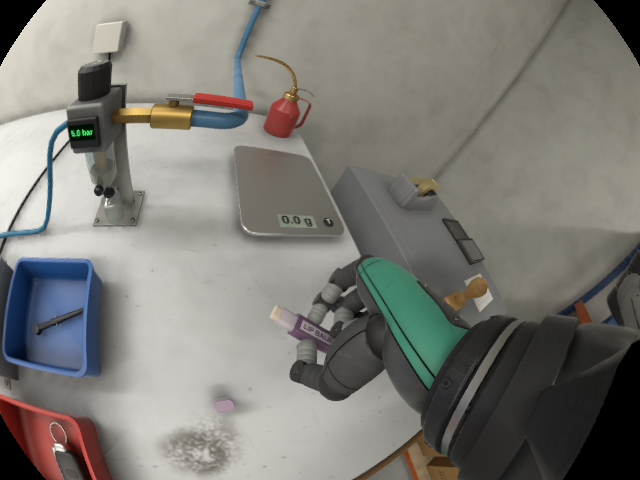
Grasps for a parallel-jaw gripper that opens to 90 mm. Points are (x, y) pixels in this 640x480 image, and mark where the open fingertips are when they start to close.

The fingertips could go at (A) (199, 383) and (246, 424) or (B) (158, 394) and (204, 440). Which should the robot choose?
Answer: A

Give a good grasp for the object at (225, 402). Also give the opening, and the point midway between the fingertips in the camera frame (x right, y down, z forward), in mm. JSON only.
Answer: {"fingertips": [[218, 387], [229, 420]], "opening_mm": 34, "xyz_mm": [-90, 153, 150]}

